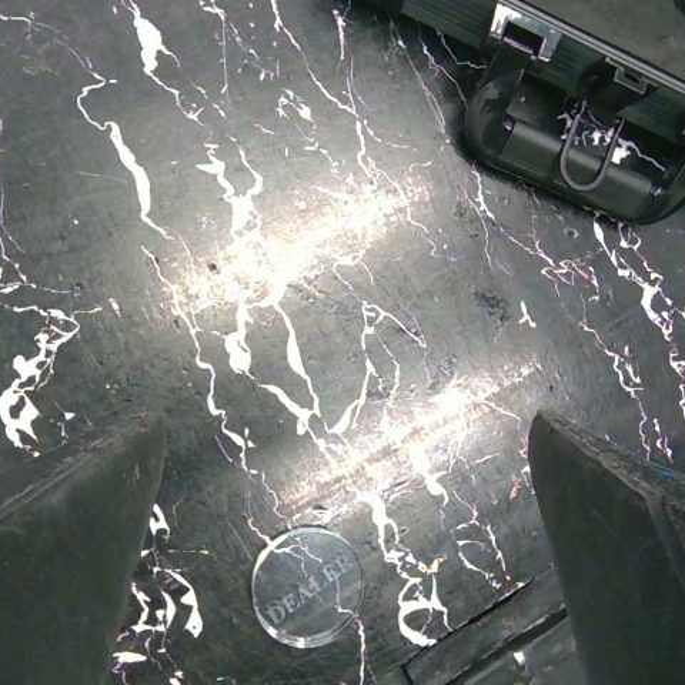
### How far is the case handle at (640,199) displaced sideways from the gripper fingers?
It's 0.163 metres to the right.

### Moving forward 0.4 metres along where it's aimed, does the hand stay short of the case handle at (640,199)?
nope

